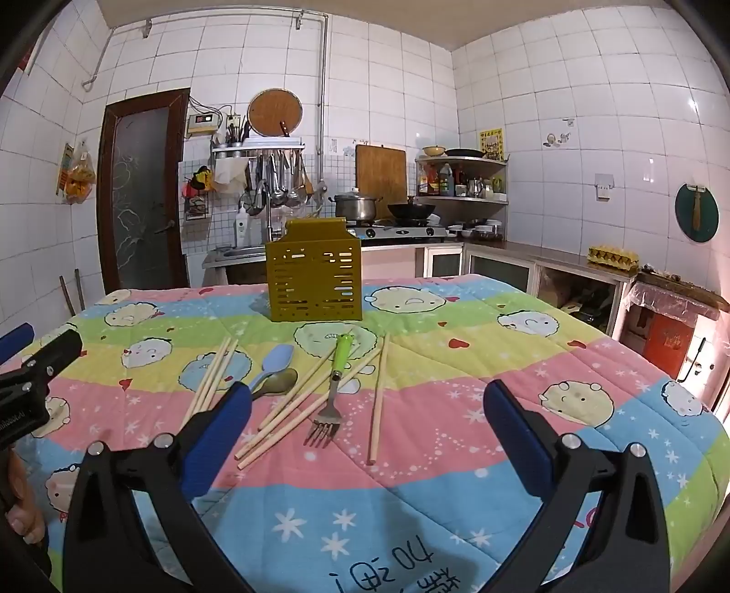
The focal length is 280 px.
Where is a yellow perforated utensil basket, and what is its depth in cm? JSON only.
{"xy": [313, 266], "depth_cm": 43.2}
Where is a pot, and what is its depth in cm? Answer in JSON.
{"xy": [356, 206], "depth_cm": 154.1}
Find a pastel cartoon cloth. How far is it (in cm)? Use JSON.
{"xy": [442, 509], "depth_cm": 13.5}
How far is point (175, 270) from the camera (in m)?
1.499
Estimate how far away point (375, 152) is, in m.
1.891
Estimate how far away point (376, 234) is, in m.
1.510
